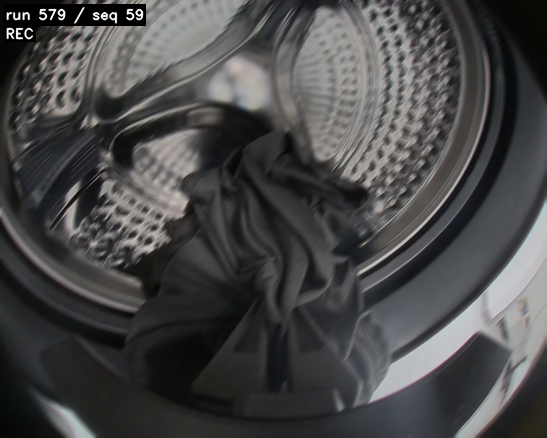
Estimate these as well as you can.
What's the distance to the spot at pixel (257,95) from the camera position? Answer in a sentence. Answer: The camera depth at the spot at pixel (257,95) is 155 millimeters.
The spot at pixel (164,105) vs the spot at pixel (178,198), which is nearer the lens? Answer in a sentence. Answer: Of the spot at pixel (178,198) and the spot at pixel (164,105), the one nearer the lens is the spot at pixel (164,105).
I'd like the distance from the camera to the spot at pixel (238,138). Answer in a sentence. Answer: The spot at pixel (238,138) appears at a camera distance of 204 millimeters.
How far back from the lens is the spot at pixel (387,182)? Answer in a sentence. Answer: The camera's distance to the spot at pixel (387,182) comes out to 205 millimeters.
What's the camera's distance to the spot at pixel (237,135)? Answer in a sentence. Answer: The spot at pixel (237,135) has a depth from the camera of 200 millimeters.
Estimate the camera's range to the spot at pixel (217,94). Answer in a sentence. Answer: The camera is separated from the spot at pixel (217,94) by 143 millimeters.
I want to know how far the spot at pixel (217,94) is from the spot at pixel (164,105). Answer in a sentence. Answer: The spot at pixel (217,94) and the spot at pixel (164,105) are 74 millimeters apart.
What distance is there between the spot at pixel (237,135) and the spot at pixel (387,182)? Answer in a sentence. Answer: As the crow flies, the spot at pixel (237,135) to the spot at pixel (387,182) is 251 millimeters.
